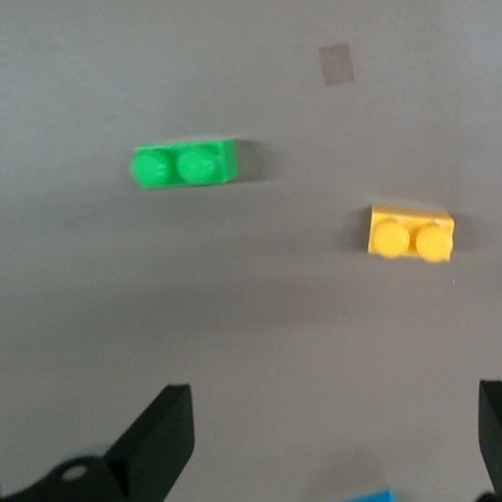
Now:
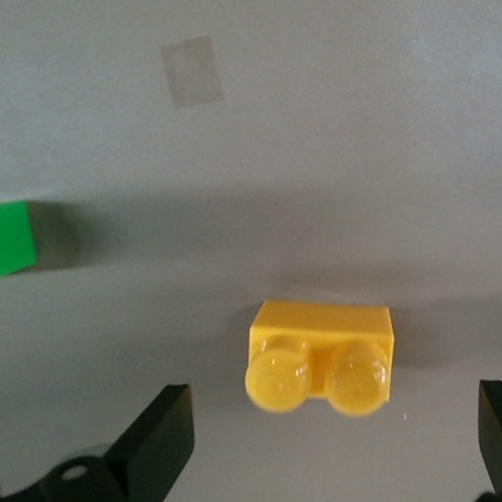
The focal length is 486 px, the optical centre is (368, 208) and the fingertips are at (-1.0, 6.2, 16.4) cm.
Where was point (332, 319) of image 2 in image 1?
[416, 214]
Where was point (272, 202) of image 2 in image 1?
[381, 145]
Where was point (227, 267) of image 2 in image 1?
[352, 183]
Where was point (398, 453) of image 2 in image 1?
[449, 304]
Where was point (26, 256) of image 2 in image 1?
[235, 172]
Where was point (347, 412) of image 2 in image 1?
[428, 258]
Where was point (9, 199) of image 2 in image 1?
[225, 138]
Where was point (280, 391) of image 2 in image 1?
[391, 244]
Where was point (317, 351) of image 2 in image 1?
[410, 227]
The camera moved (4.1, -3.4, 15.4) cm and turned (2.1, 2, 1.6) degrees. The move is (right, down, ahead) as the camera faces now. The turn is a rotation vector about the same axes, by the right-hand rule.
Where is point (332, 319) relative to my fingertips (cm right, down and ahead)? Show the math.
Match in image 1: (416, 214)
Lens distortion: small
Without the rotation = (416, 214) rotated by (-2.1, -2, -1.6) degrees = (399, 231)
Disparity in y = 231 - 319 = -88 px
Pixels from centre = 231 - 208 = 23 px
Depth = (focal length * move down - pixels from centre * move ahead) / disparity = (486 * (-3.4) - 23 * 15.4) / (-88) = (-1652.4 - 354.2) / (-88) = -2006.6 / (-88) = 22.8 cm
Right of the camera = (x - centre x) * depth / focal length = (332 - 368) * 22.8 / 486 = -1.7 cm
Down from the camera = (y - centre y) * depth / focal length = (319 - 208) * 22.8 / 486 = 5.2 cm
From the fingertips = (right, down, depth) - fingertips = (-1.7, 5.2, 22.8) - (-1.0, 6.2, 16.4) = (-0.7, -1.0, 6.4) cm
If I closed now, would that point be between the fingertips? no
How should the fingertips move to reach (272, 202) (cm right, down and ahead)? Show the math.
Match in image 1: (381, 145)
Lens distortion: small
Without the rotation = (381, 145) rotated by (-2.1, -2, -1.6) degrees = (363, 163)
Disparity in x = 363 - 272 = 91 px
Pixels from centre = 363 - 368 = -5 px
Depth = (focal length * move right - pixels from centre * move ahead) / disparity = (486 * 4.1 - (-5) * 15.4) / 91 = (1992.6 - (-77)) / 91 = 2069.6 / 91 = 22.7 cm
Right of the camera = (x - centre x) * depth / focal length = (272 - 368) * 22.7 / 486 = -4.5 cm
Down from the camera = (y - centre y) * depth / focal length = (202 - 208) * 22.7 / 486 = -0.3 cm
From the fingertips = (right, down, depth) - fingertips = (-4.5, -0.3, 22.7) - (-1.0, 6.2, 16.4) = (-3.5, -6.5, 6.3) cm
If I closed now, would that point be between the fingertips? no
